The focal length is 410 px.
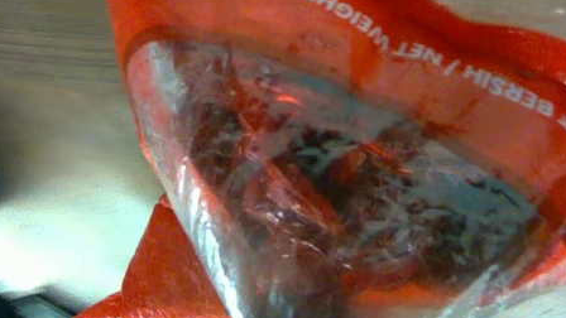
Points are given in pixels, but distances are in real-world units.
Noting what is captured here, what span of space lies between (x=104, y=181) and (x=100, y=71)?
0.11 m

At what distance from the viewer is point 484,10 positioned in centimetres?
14.1

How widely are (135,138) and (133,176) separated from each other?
0.04 m

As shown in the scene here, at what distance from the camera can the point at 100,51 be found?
0.26 meters

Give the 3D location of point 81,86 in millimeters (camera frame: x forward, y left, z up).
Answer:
(286, 139, 50)

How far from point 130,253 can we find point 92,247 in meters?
0.07

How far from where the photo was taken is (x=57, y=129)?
0.33 metres

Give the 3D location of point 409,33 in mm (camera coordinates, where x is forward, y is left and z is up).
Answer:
(152, -48, 47)

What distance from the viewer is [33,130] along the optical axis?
354 millimetres

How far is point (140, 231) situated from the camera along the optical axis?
35.3cm

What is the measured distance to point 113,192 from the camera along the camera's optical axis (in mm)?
340

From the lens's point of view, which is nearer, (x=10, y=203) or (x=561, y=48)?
(x=561, y=48)

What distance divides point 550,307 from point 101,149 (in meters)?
0.30

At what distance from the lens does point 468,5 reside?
14.2cm

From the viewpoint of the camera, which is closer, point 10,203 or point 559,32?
point 559,32

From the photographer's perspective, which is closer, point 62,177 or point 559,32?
point 559,32

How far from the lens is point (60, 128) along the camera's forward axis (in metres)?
0.33

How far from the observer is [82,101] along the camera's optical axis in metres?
0.29

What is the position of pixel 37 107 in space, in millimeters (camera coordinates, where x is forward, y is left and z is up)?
(330, 196, 41)

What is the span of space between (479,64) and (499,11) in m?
0.02

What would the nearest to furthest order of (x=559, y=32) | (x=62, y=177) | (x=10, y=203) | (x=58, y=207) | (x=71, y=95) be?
1. (x=559, y=32)
2. (x=71, y=95)
3. (x=62, y=177)
4. (x=58, y=207)
5. (x=10, y=203)

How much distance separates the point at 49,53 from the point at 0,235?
38.4 centimetres

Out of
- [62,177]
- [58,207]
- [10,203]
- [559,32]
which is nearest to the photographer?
[559,32]
